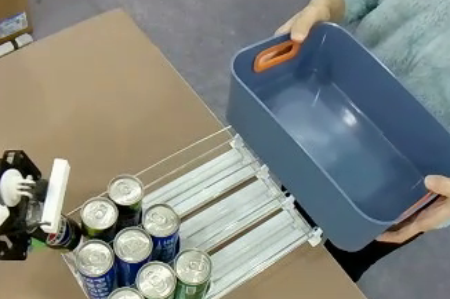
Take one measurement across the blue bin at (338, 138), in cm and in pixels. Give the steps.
Actual size ≈ 30.3 cm
Opposite edges: (260, 41), (411, 211)
Size in pixels = sqrt((411 - 260)^2 + (211 - 41)^2) = 227 px
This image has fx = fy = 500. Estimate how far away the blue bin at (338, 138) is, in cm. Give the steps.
Distance from the camera = focal length * actual size / size in pixels = 500 * 30.3 / 227 = 66.7 cm
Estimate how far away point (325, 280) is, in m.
0.818
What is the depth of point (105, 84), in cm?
92.8
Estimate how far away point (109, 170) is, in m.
0.846
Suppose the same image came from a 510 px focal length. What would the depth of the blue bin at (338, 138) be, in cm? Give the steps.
Distance from the camera = focal length * actual size / size in pixels = 510 * 30.3 / 227 = 68.1 cm
